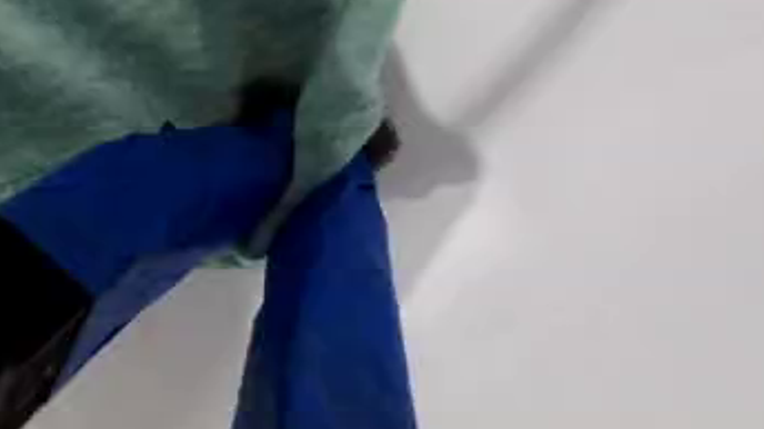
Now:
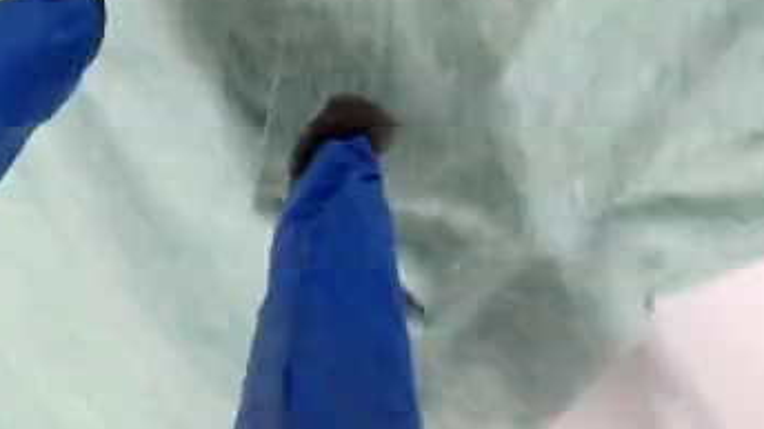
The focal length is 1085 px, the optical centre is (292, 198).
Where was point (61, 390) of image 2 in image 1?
out of view
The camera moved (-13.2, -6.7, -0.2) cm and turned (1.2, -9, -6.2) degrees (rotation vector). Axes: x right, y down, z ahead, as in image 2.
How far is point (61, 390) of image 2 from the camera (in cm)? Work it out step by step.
Match in image 1: out of view, so can't triangulate
Depth by eye ≈ 29.4 cm
